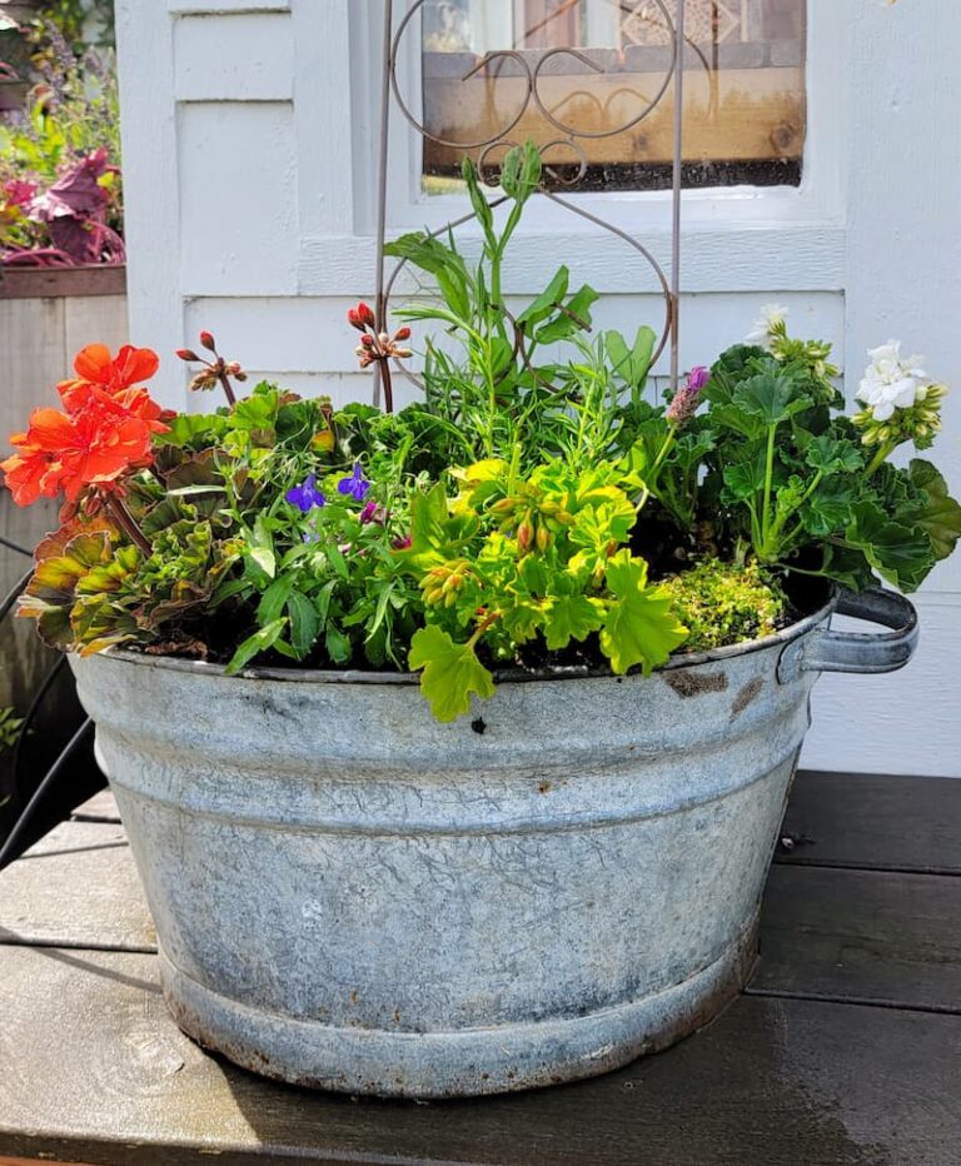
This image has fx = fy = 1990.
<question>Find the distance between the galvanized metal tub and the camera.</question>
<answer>Judging by eye, the galvanized metal tub is 1.32 metres from the camera.</answer>
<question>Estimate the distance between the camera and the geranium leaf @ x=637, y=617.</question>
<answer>The depth of the geranium leaf @ x=637, y=617 is 1.25 metres.</answer>
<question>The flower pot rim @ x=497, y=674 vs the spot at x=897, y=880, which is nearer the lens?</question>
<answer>Of the flower pot rim @ x=497, y=674 and the spot at x=897, y=880, the lower depth value goes to the flower pot rim @ x=497, y=674.</answer>
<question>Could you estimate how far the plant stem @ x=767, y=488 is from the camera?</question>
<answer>From the lens, the plant stem @ x=767, y=488 is about 1.42 metres away.</answer>
